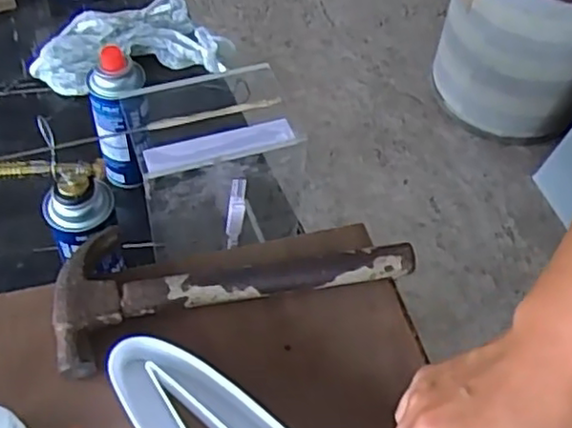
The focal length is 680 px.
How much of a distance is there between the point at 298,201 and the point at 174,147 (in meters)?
0.944

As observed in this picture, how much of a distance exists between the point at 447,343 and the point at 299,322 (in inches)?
35.69

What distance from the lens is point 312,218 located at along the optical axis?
1.572 m

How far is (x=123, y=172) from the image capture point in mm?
845

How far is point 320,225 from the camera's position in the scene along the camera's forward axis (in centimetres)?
156.8

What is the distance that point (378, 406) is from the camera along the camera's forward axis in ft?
1.698

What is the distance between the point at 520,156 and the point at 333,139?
1.517 ft

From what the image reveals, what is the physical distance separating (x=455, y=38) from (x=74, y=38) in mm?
954

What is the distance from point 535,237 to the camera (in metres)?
1.560

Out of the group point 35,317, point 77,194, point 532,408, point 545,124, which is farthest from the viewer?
point 545,124

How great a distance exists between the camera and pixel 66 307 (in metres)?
0.519

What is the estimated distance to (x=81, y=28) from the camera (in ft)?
3.207

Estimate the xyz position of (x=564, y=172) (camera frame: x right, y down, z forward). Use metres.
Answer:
(0.645, -0.098, 1.611)

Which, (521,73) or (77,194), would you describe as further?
(521,73)

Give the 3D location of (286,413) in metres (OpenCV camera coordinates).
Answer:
(0.000, 0.151, 0.517)

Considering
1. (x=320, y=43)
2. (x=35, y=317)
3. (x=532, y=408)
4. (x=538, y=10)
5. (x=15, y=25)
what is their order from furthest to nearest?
(x=320, y=43)
(x=538, y=10)
(x=15, y=25)
(x=35, y=317)
(x=532, y=408)

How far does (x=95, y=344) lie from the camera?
20.93 inches

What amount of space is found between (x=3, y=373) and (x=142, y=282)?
0.408ft

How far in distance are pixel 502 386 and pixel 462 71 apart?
1291mm

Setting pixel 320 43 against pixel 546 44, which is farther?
pixel 320 43

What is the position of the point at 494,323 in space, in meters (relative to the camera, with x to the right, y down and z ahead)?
(0.417, 0.220, 1.389)

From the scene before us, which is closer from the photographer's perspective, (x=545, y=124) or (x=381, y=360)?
(x=381, y=360)

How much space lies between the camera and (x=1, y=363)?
515 mm
